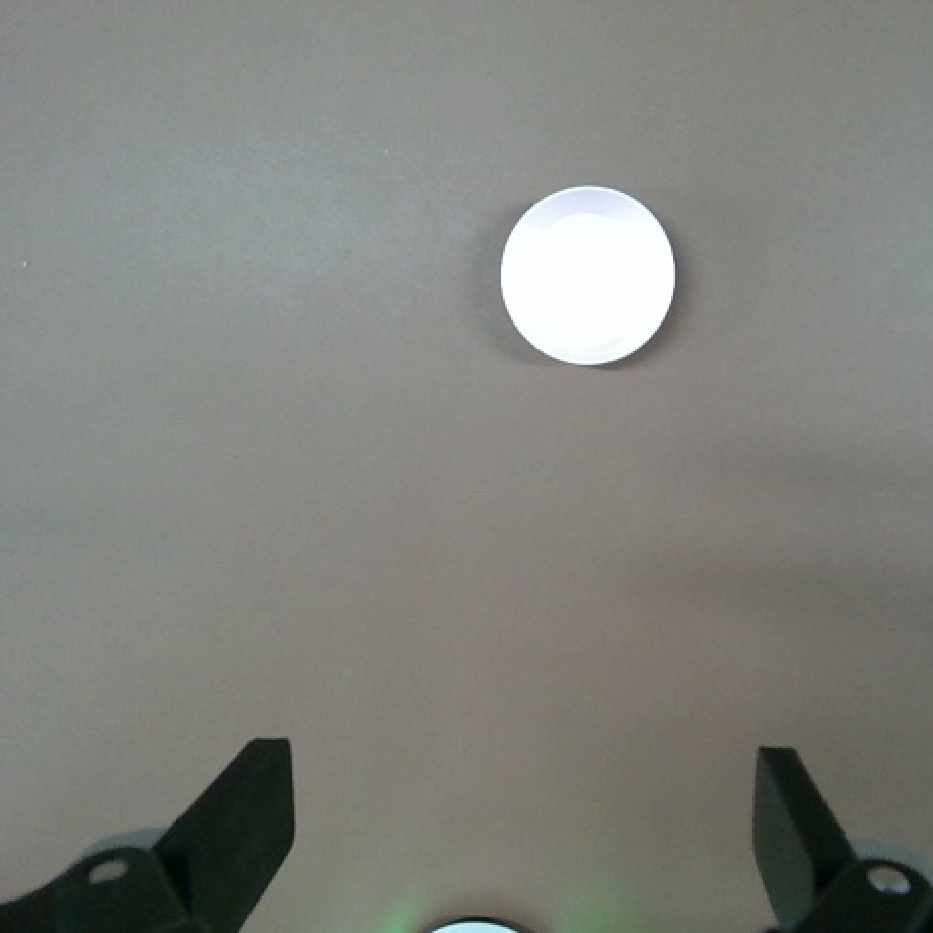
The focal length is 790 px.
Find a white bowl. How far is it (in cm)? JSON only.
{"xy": [589, 268], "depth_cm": 58.2}
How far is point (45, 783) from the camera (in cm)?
67.7
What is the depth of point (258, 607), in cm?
64.1
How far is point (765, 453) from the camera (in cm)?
61.0
